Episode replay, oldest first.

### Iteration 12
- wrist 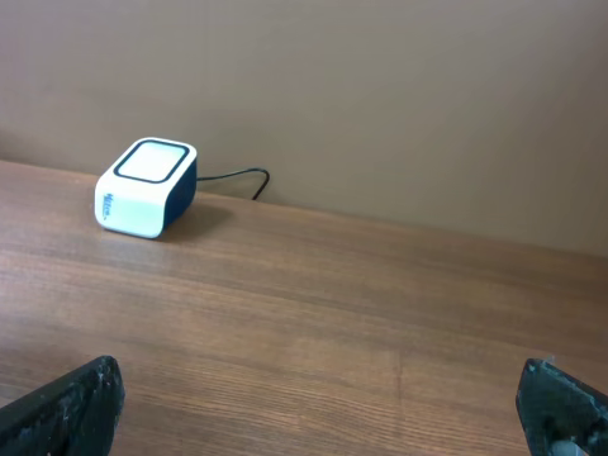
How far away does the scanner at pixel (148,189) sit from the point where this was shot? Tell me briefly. Approximately 19.0 in.
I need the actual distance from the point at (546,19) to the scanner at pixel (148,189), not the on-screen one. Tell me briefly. 21.0 in or so.
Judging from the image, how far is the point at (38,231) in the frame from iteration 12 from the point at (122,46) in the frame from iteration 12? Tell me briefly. About 10.9 in.

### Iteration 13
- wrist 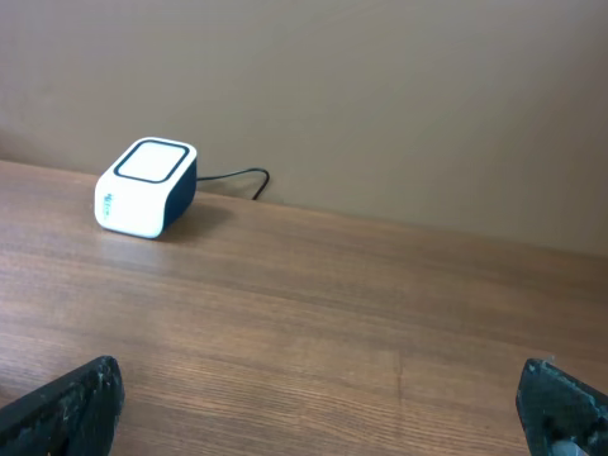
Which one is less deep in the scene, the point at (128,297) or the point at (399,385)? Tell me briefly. The point at (399,385), I think.
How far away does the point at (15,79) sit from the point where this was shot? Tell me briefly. Maybe 24.2 in.

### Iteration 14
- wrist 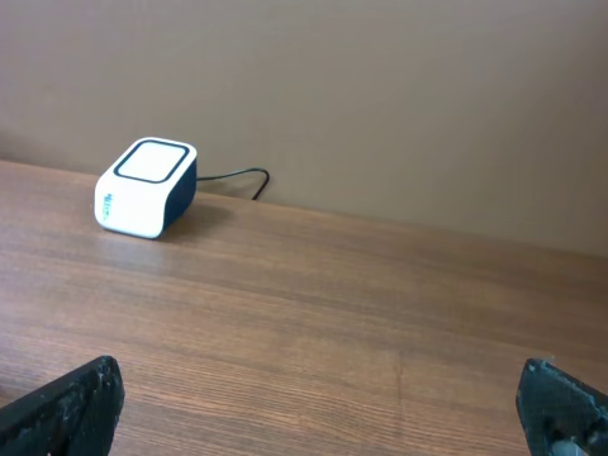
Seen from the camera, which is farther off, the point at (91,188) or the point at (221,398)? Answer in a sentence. The more distant is the point at (91,188).
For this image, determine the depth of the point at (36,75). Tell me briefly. Depth: 24.0 in.

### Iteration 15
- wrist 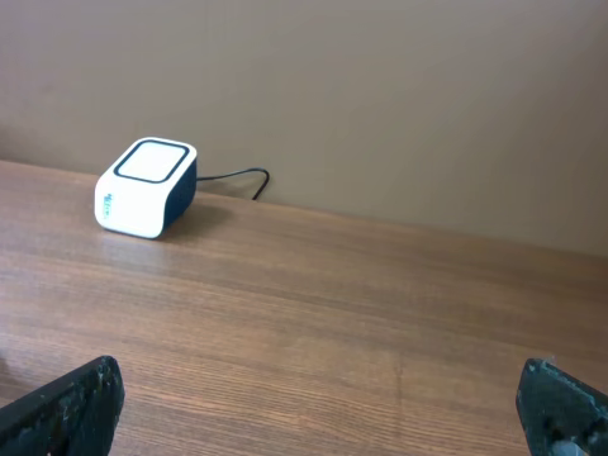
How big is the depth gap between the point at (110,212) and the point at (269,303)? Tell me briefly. 3.1 in, approximately.
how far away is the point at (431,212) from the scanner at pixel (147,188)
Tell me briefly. About 15.7 in.
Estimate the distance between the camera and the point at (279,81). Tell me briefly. Depth: 22.2 in.
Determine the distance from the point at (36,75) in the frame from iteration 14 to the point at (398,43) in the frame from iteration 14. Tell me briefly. Best guess: 20.5 in.
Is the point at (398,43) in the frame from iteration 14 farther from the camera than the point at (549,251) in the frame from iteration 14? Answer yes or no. no
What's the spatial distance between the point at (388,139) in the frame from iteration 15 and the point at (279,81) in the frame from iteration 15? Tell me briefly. Approximately 6.8 in.
